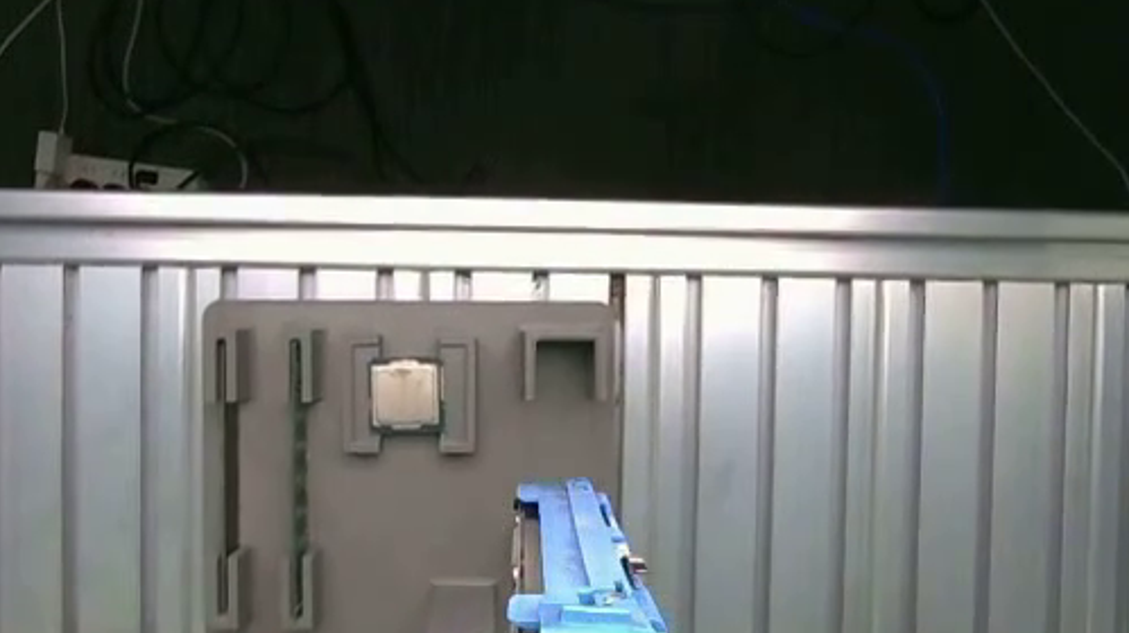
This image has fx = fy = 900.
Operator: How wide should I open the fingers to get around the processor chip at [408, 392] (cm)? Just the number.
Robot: 3.4
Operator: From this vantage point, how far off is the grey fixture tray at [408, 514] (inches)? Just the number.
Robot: 17.8
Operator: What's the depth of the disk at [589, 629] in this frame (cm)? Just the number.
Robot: 13.5
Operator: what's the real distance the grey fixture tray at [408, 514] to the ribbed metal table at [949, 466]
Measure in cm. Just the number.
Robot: 28.6
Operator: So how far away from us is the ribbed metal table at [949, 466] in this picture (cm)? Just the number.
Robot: 47.5
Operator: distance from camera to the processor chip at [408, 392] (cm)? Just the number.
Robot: 43.9
